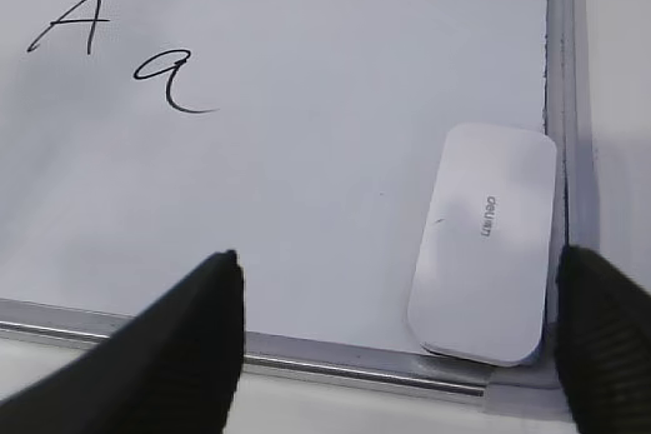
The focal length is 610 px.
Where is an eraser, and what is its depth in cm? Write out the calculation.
Location: (487, 242)
Edges: (423, 232), (549, 253)
Apparent size = sqrt((549 - 423)^2 + (253 - 232)^2) = 128 px
Physical size: about 6.2 cm
Depth = focal length * physical size / apparent size = 610 * 6.2 / 128 = 29.5 cm
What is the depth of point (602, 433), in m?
0.099
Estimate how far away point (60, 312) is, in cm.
32.6
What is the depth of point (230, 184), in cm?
36.9
